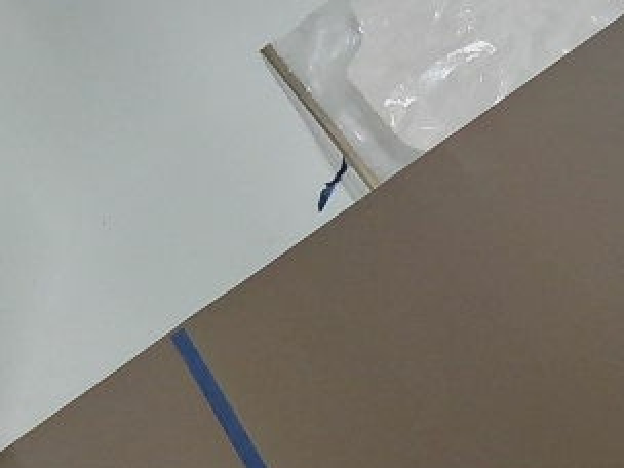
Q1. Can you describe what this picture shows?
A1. It shows a white surface meeting a brown one along a diagonal edge, with clear crinkled plastic and a thin tan strip at the top, a small dark blue scrap beside them, and a straight blue strip on the brown area.

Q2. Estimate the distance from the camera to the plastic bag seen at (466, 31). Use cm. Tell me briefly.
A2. Roughly 81.1 centimetres.

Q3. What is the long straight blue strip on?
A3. The long straight blue strip is on the brown surface.

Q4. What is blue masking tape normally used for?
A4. It is normally used to mark or mask off areas and can be peeled away afterwards.

